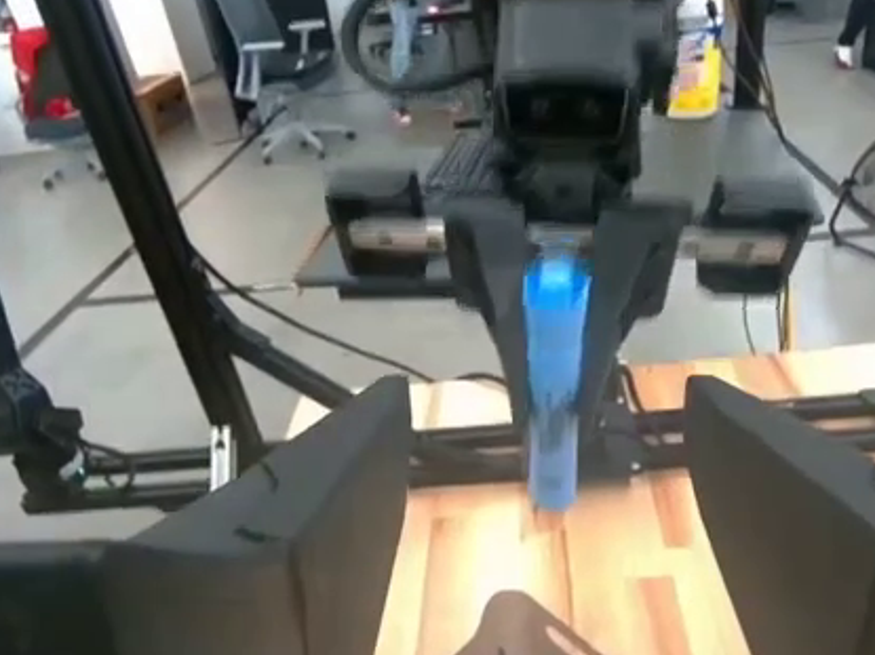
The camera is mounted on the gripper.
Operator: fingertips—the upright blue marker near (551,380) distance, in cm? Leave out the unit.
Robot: 9.6
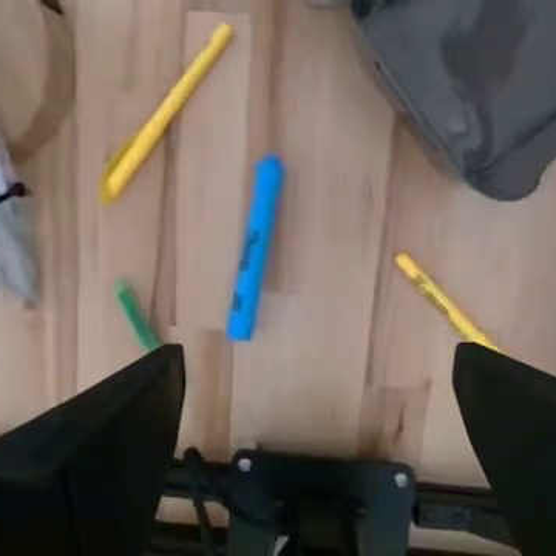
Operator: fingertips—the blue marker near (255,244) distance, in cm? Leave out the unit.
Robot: 21.9
